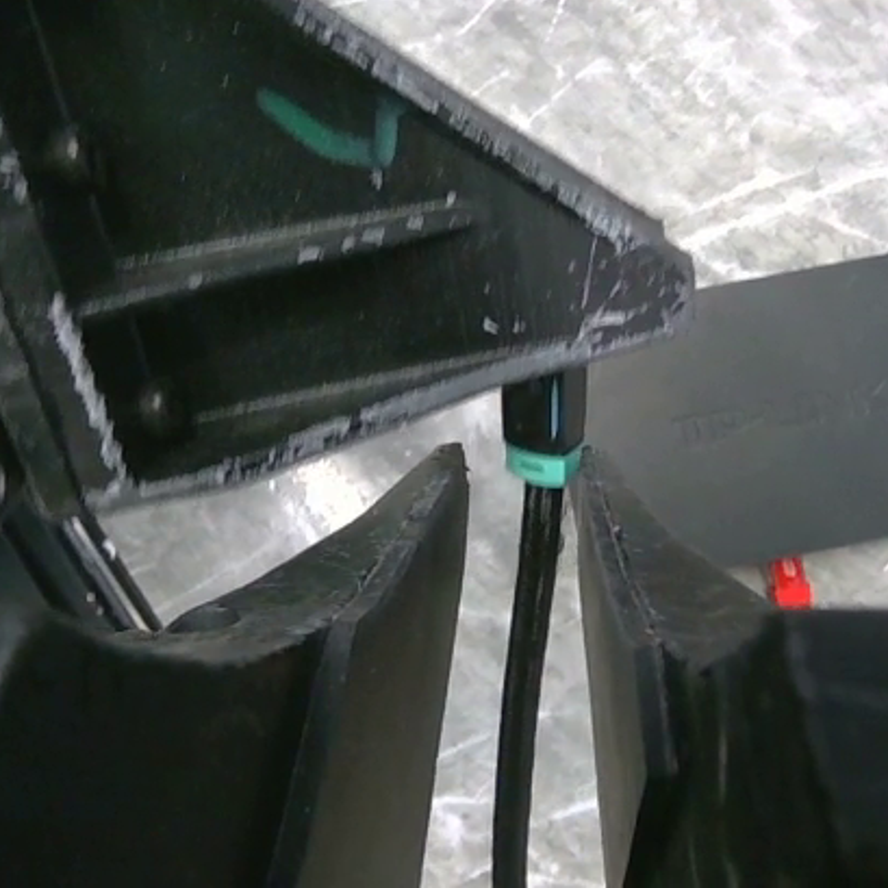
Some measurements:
(1) From the viewpoint of someone looking back toward the camera, is the flat matte-black rectangular switch at (815, 411) on their right or left?
Options: right | left
Solution: left
(2) Turning the picture 90 degrees clockwise into portrait, which half would hold the flat matte-black rectangular switch at (815, 411), the bottom or top?
Options: bottom | top
Solution: bottom
(3) If the gripper's shell got scuffed by the small red connector at (784, 580), which side, right or left in the camera's view, would the scuff least likely be on?
Options: left | right
Solution: left
